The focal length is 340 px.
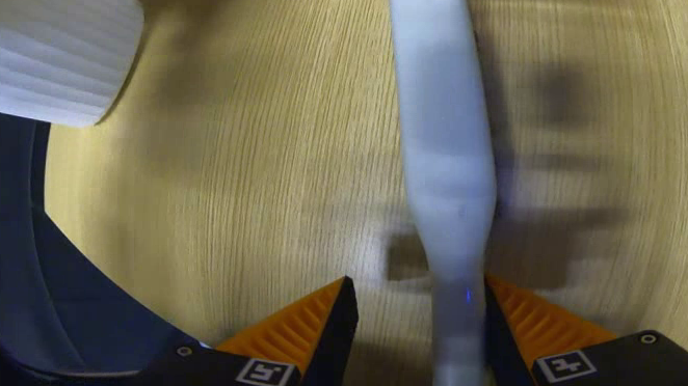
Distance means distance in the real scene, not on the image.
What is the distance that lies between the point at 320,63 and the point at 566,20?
147 mm

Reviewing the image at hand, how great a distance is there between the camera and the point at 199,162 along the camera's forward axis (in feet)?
0.75

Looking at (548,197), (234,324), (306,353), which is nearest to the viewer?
(306,353)

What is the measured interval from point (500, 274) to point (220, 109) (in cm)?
21.2

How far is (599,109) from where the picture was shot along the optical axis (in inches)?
4.79

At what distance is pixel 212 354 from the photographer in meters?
0.09

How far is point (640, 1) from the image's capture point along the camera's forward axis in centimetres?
9.9

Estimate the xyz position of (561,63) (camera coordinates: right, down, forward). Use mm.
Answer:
(108, -71, 128)

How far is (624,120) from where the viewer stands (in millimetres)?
116

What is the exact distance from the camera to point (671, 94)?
0.10 meters

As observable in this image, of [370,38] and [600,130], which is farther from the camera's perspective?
[370,38]

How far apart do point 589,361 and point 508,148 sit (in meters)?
0.12

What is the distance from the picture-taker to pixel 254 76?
207 millimetres

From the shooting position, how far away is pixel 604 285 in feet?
0.41

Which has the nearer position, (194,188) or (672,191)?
(672,191)

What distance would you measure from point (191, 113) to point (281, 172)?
104 mm

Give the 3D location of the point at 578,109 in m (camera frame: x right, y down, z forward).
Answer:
(0.113, -0.042, 0.127)

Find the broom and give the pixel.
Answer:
(447,120)
